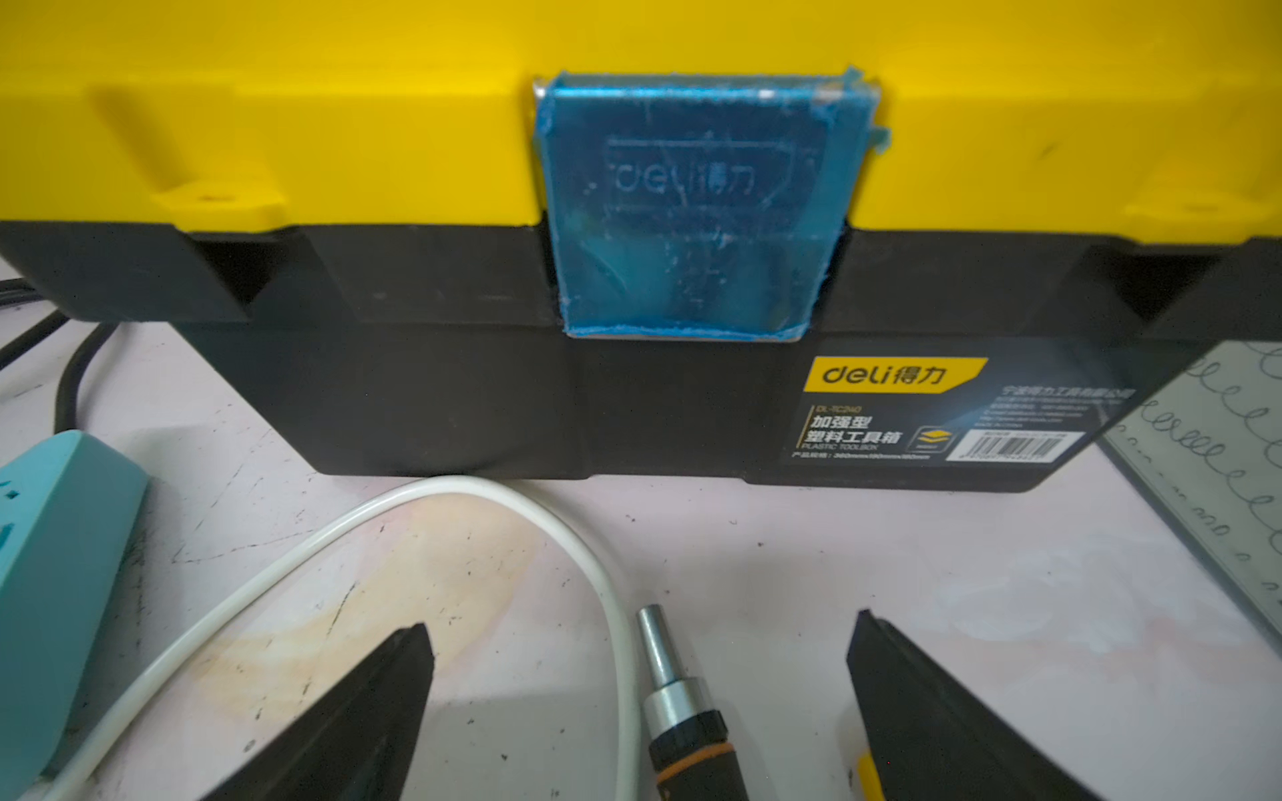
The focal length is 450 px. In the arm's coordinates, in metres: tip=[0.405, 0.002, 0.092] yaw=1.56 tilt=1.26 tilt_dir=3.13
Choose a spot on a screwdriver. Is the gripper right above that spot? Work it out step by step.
Screwdriver: pixel (692, 752)
Going straight down, the gripper lands at: (636, 725)
Error right in the picture ≈ 0.016 m
Error up in the picture ≈ -0.008 m
Picture right, in the arm's axes = (cos(yaw), sin(yaw)) = (cos(1.56), sin(1.56)) = (0.011, 1.000)
Picture up, in the arm's axes = (-sin(yaw), cos(yaw)) = (-1.000, 0.011)
Move = error right × picture right + error up × picture up = 0.016 × (0.011, 1.000) + (-0.008) × (-1.000, 0.011) = (0.008, 0.016) m
New position = tip + move = (0.405, 0.002) + (0.008, 0.016) = (0.413, 0.018) m
Length of the move = √(0.008² + 0.016²) = 0.018 m
Lined up (within 0.02 m)? 0.018 < 0.02, so yes
